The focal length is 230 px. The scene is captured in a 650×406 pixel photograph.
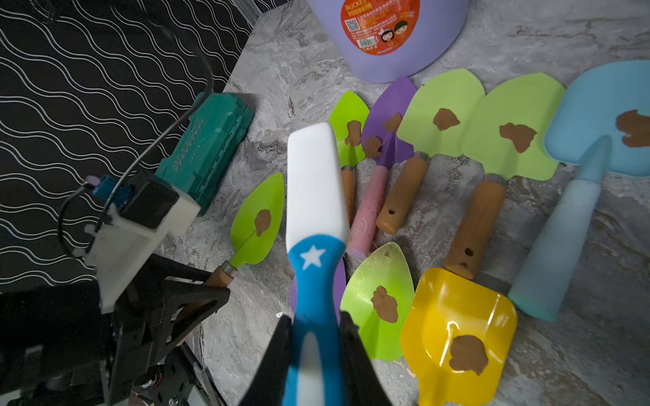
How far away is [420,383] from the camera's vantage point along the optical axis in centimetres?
18.7

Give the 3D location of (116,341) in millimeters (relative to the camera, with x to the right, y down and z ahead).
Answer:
(-142, 96, 163)

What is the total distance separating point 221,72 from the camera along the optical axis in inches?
25.91

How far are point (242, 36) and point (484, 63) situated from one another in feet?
2.206

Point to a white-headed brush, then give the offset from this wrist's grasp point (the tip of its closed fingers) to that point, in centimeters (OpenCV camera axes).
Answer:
(313,183), offset (-0.6, -6.0, 3.9)

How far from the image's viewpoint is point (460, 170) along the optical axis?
0.232m

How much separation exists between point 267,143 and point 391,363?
1.165 ft

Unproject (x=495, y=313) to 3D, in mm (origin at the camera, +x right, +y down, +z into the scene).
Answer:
(135, 80, 170)

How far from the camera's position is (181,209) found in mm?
181

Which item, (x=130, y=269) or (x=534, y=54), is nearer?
(x=130, y=269)

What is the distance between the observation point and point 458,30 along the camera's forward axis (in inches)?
10.70

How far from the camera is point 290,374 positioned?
0.068 m

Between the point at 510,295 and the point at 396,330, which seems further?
the point at 396,330

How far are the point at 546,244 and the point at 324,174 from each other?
0.171 meters

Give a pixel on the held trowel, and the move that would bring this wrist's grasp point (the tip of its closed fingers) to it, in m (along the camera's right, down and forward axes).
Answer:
(258, 221), offset (-0.072, -0.026, 0.177)

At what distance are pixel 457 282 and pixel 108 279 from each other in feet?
0.874

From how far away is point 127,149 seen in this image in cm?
52.7

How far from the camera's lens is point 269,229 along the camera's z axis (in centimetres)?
26.2
